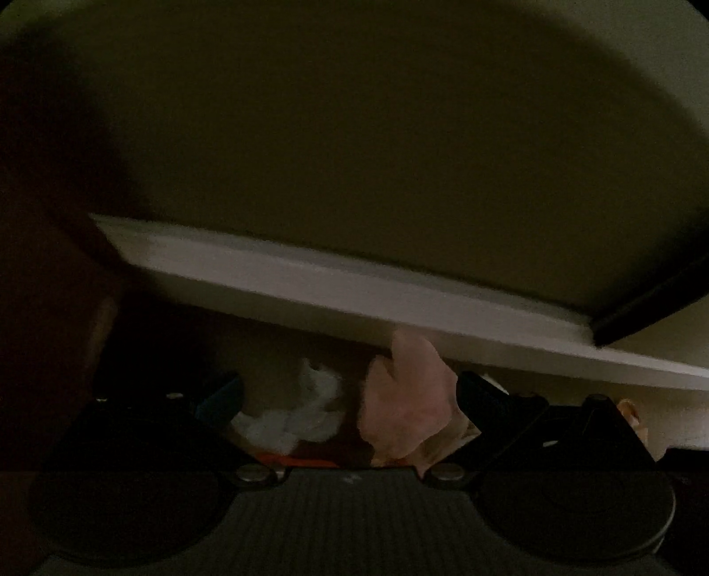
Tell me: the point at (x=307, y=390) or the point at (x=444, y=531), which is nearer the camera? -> The point at (x=444, y=531), by the look of it.
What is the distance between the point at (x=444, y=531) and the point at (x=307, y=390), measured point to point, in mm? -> About 301mm, straight-line.
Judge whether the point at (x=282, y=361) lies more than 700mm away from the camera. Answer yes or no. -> No
